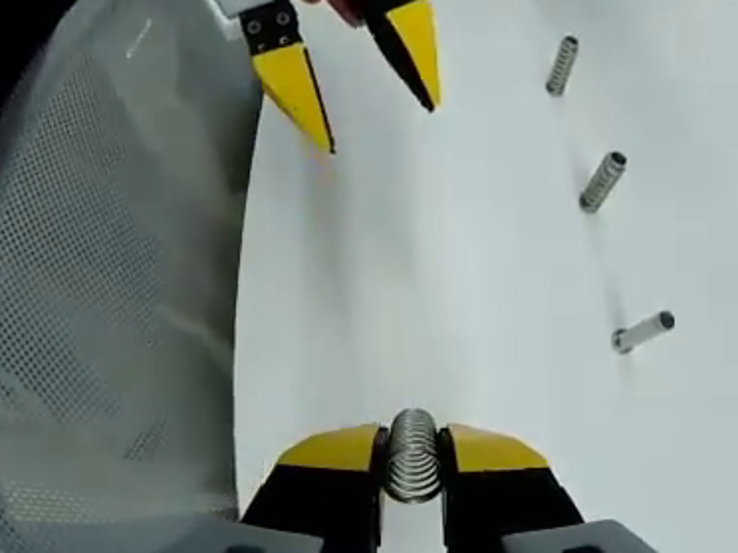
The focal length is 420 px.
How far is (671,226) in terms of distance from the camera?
0.847ft

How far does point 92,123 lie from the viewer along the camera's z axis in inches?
9.17

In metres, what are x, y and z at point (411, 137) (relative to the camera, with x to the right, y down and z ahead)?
(0.032, -0.105, 0.306)

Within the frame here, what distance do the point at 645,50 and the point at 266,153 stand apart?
398 millimetres

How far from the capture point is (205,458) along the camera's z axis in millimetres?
321

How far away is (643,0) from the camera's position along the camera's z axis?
1.180 ft

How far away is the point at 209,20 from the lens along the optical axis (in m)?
0.302

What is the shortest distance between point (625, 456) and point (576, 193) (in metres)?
0.189

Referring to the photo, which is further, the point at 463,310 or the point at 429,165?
the point at 429,165

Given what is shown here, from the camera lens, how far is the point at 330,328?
0.262 meters

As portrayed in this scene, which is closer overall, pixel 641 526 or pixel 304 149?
pixel 641 526

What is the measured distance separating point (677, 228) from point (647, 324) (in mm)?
118

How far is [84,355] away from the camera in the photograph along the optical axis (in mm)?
230

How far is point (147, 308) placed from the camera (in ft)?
0.925

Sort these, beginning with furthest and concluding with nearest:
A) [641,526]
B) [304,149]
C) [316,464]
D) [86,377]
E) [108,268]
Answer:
[304,149], [108,268], [86,377], [641,526], [316,464]

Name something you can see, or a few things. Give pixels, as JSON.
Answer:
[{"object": "grey mesh chair", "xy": [94, 278]}]

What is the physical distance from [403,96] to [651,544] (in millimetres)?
386

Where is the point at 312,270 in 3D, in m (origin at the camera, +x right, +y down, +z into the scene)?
(-0.037, -0.004, 0.277)
